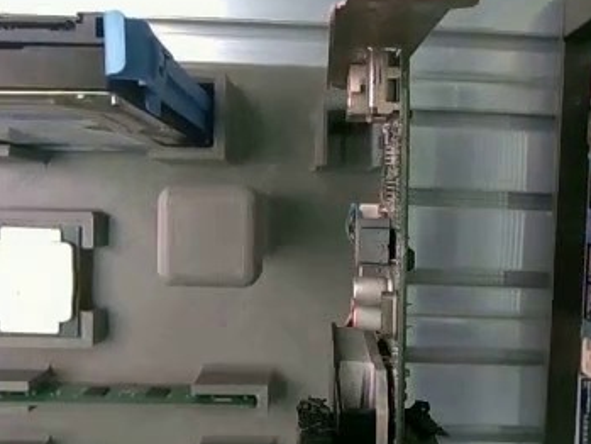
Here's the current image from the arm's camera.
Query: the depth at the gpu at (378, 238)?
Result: Looks like 15.0 centimetres.
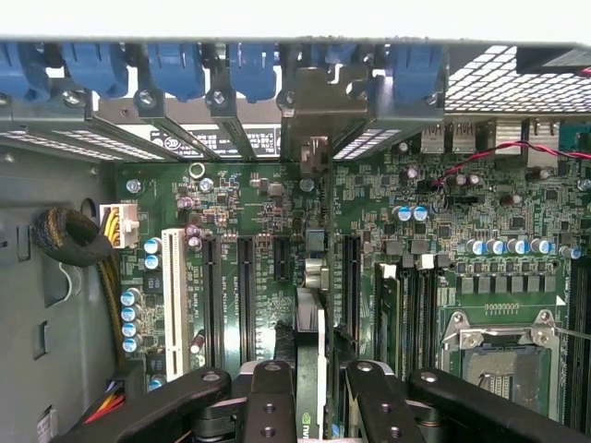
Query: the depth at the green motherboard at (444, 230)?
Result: Looks like 21.8 centimetres.
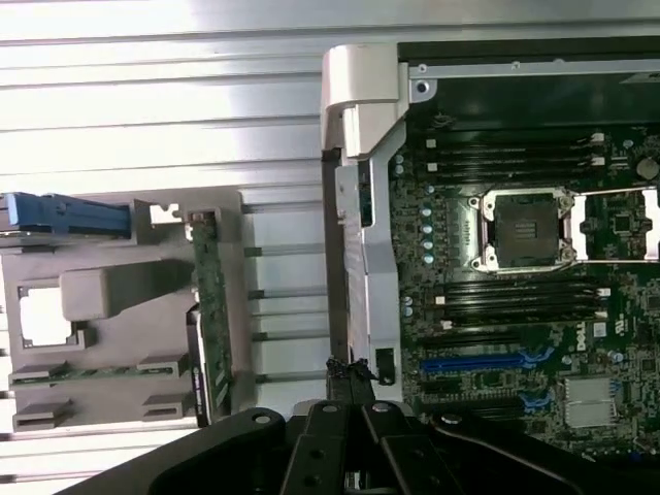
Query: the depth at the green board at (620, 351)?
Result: Looks like 37.1 centimetres.
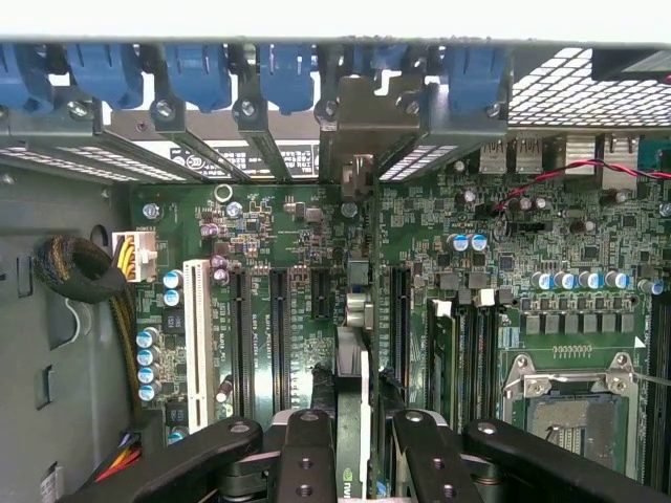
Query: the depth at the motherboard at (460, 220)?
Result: Looks like 21.4 centimetres.
